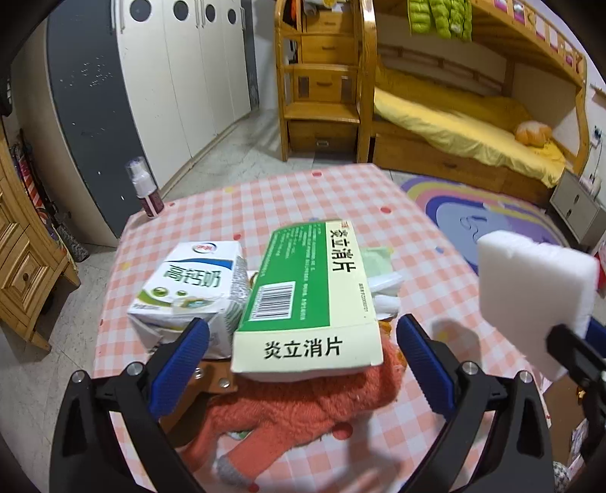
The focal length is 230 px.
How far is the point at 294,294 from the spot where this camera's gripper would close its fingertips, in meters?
0.018

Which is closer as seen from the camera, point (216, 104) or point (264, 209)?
point (264, 209)

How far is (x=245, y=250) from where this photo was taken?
25.4cm

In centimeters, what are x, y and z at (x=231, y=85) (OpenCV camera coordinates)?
(-59.9, -146.2, 153.7)

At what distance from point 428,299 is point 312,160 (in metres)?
1.250

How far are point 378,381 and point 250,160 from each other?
1.434 metres

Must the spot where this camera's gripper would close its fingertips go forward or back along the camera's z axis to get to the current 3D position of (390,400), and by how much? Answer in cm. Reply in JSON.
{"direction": "back", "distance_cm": 1.9}

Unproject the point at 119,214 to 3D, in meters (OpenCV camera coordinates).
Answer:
(-0.828, -0.190, 0.809)

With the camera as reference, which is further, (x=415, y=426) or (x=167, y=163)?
(x=167, y=163)

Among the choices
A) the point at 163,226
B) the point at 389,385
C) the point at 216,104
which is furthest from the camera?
the point at 216,104

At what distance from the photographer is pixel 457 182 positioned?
1142mm

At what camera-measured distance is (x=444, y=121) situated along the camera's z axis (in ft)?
3.064

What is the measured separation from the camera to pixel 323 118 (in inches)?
42.71

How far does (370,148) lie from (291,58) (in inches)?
60.78

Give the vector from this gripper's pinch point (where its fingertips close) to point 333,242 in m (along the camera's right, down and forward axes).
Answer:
(0.025, -0.046, 0.057)

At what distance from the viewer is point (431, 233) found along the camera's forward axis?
26.9cm

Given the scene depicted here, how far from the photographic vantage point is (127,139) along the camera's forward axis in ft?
2.412

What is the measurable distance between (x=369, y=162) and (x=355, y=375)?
131.6 centimetres

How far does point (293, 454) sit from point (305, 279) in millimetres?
130

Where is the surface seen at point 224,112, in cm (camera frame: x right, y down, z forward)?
(-63.1, -116.6, 155.3)

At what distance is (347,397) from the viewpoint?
0.117 m

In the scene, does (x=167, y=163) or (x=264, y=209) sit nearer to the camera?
(x=264, y=209)

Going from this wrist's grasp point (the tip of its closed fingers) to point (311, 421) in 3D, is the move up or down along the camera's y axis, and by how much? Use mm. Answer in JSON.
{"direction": "down", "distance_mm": 70}

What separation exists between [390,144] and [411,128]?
153 millimetres

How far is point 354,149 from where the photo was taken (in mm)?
1277

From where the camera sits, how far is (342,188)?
0.332 m

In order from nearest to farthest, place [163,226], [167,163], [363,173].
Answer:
[163,226] < [363,173] < [167,163]
